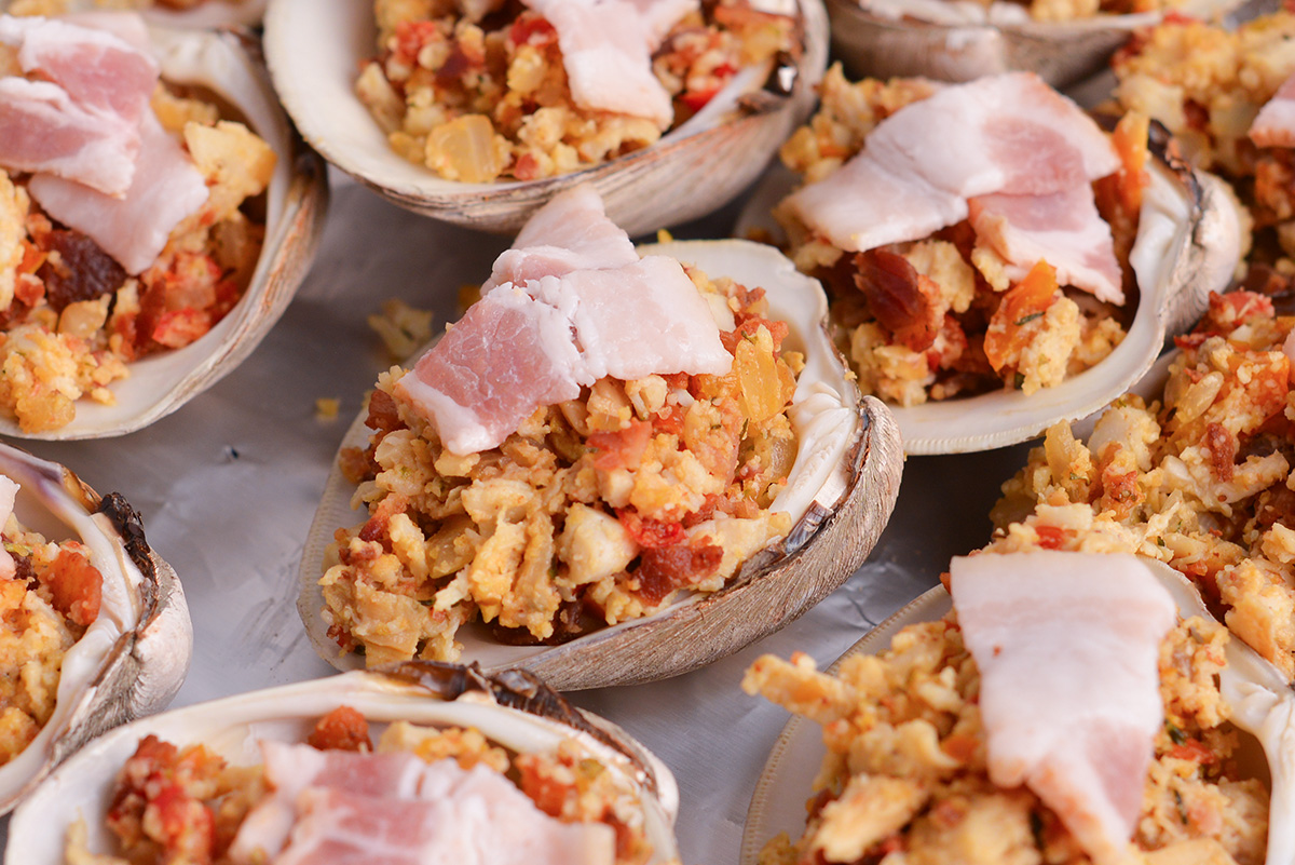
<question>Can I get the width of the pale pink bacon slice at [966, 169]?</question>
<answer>Roughly 2.7 cm</answer>
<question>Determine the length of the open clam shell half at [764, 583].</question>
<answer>Roughly 8.0 cm</answer>
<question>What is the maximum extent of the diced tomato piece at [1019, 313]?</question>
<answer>Roughly 1.6 cm</answer>
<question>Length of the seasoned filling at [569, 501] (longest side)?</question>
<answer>Roughly 6.2 cm</answer>
